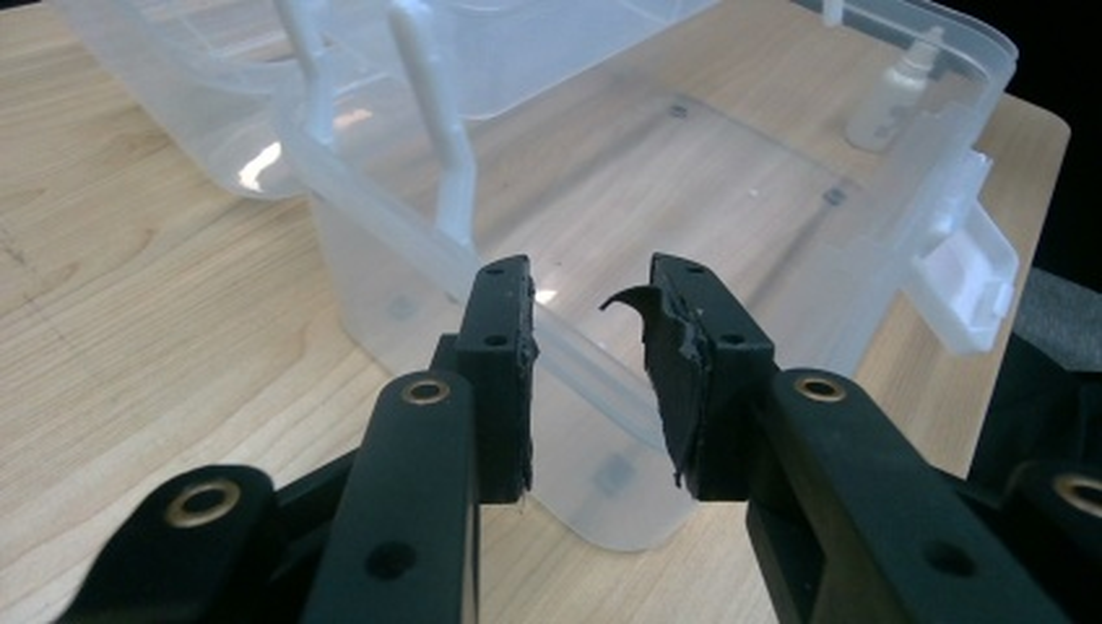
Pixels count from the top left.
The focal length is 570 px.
- How wide must the gripper open to fit around the small white bottle at (x=882, y=113)?
- ~2.9 centimetres
- How long is the small white bottle at (x=882, y=113), as best you can tell?
- ~8.8 centimetres
- Find the depth of the small white bottle at (x=882, y=113).
- ~38.6 centimetres
